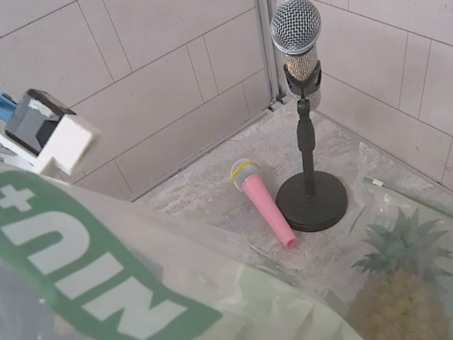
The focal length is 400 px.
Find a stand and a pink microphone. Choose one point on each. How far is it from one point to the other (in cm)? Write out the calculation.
Stand: at (306, 137), depth ≈ 55.6 cm
Pink microphone: at (261, 203), depth ≈ 64.3 cm
Gap across the image ≈ 10.0 cm
Depth gap = 64.3 - 55.6 = 8.7 cm
Total distance = √(gap across the image² + depth gap²) = √(10.0² + 8.7²) = 13.3 cm
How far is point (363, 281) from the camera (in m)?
0.555
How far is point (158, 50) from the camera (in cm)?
72.8
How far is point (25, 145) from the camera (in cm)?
26.7
